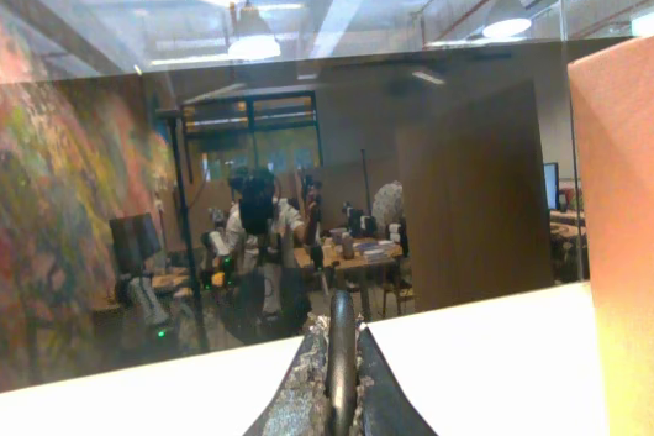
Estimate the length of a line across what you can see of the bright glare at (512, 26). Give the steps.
Physical size ≈ 9.4 cm
Endpoints: (482, 33), (531, 23)
Size in pixels = sqrt((531 - 482)^2 + (33 - 23)^2) = 50 px
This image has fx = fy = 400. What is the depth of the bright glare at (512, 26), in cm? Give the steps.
Depth = focal length * physical size / size in pixels = 400 * 9.4 / 50 = 75.2 cm
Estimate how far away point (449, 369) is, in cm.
64.4
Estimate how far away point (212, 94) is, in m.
0.68
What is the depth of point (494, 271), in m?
0.76
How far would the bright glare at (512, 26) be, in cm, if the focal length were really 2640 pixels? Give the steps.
Depth = focal length * physical size / size in pixels = 2640 * 9.4 / 50 = 496.3 cm
